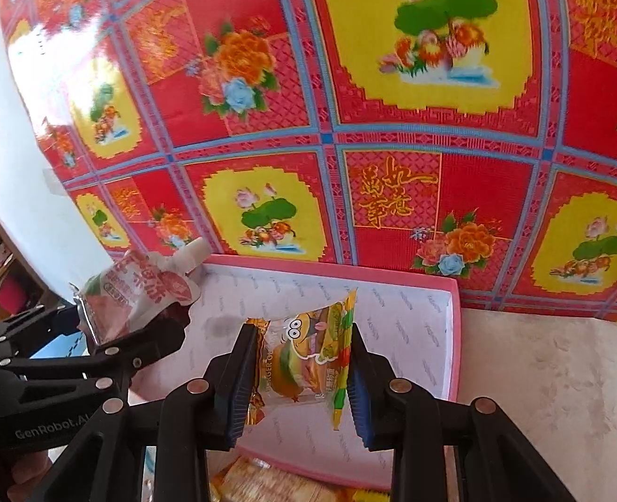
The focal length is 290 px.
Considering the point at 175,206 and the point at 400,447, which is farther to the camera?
the point at 175,206

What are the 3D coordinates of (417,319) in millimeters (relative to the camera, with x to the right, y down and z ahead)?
(97, 60, 236)

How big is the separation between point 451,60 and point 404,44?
27 mm

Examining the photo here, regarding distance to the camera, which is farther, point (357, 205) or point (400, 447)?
point (357, 205)

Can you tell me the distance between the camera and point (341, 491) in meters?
0.13

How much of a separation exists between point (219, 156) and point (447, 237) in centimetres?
19.0

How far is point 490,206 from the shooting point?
170mm

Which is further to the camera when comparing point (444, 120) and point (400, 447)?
point (444, 120)

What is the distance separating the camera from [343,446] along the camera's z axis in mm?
172

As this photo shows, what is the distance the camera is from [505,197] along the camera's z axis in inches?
6.31

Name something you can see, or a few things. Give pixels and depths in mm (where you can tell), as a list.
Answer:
- pale table (559, 365)
- burger gummy packet (305, 355): 96 mm
- cloth (301, 130): 181 mm
- pink box (453, 341): 195 mm

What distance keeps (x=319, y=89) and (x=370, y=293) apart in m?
0.18

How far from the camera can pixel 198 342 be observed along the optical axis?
262 millimetres

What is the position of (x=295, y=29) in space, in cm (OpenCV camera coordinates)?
(-0.7, -12.9, 13.2)

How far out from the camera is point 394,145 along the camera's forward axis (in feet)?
0.55

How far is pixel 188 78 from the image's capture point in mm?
171

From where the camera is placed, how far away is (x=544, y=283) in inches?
7.45

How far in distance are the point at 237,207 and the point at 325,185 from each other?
0.289ft
